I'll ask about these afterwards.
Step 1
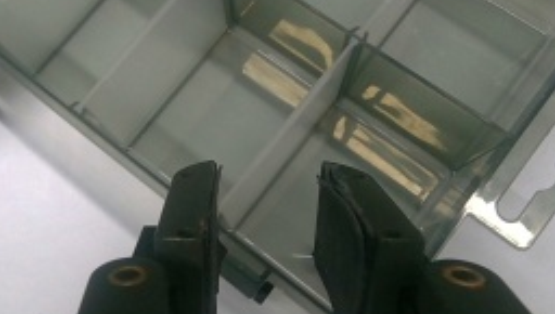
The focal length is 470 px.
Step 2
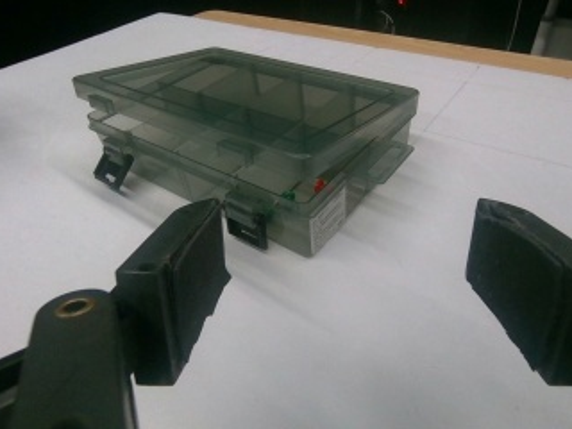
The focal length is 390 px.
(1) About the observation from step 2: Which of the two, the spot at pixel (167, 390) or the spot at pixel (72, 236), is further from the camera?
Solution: spot at pixel (72, 236)
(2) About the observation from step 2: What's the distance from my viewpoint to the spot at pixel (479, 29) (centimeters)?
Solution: 138.8
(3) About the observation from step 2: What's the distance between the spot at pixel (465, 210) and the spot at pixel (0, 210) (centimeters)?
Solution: 31.3
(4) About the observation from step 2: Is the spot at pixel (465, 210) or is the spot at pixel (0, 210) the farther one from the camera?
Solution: spot at pixel (0, 210)
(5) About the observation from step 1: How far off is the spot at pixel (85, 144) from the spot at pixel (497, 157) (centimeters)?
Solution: 13.3
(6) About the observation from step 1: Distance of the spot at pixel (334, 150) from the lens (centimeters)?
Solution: 16.7
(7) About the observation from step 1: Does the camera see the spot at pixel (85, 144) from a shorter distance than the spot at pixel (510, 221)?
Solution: No
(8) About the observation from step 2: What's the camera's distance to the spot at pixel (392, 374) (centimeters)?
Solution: 16.3
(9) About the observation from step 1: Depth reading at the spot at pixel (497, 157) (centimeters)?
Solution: 12.6
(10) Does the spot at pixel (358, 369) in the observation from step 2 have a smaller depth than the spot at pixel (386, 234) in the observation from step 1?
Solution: No
